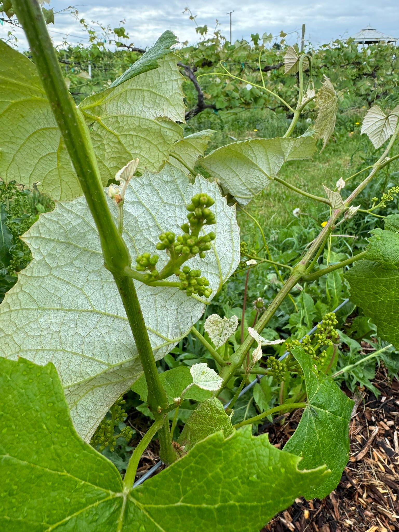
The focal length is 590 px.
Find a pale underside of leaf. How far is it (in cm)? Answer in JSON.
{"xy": [137, 119], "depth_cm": 39.6}
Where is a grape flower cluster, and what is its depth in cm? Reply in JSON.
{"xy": [183, 249], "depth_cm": 28.5}
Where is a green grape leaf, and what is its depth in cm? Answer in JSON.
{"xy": [321, 426], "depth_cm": 42.5}
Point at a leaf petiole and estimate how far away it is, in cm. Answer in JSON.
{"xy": [139, 453], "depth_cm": 33.5}
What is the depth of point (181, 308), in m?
0.374
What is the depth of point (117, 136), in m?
0.404
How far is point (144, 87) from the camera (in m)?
0.392
